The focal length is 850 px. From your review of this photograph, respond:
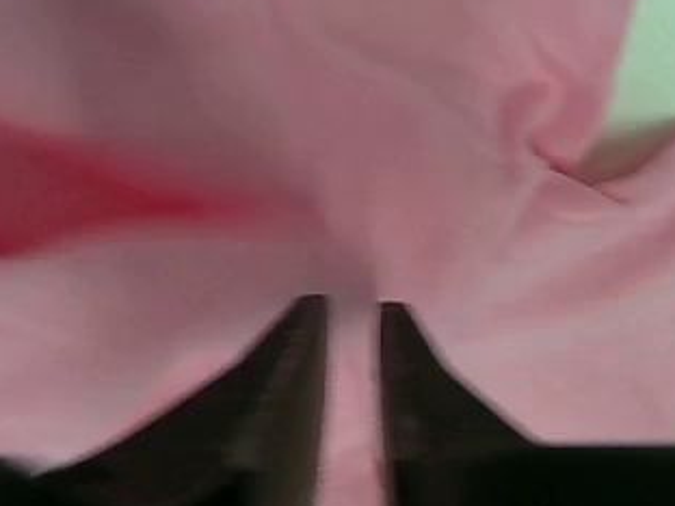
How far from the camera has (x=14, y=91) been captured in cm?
16.1

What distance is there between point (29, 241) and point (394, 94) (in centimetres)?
8.1

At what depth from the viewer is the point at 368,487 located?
0.242 meters

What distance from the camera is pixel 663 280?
0.215 m

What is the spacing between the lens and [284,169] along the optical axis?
178mm

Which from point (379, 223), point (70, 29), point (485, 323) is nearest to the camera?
point (70, 29)

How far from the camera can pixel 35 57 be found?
0.158 m

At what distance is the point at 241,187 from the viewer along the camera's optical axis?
178 millimetres

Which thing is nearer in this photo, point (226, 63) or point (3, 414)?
point (226, 63)

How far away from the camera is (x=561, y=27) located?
17.3cm

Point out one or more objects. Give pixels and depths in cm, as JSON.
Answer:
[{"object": "pink cloth", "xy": [135, 14], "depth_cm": 15.6}]

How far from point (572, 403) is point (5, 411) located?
147 millimetres

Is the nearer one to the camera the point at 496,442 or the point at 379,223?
the point at 496,442

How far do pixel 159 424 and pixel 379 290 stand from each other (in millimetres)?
109

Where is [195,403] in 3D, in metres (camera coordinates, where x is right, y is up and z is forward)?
(-0.016, -0.017, 0.098)

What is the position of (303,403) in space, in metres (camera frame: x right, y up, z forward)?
(-0.005, -0.021, 0.120)

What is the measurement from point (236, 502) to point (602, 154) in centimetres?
15.1

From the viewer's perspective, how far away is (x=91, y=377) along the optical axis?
0.645ft
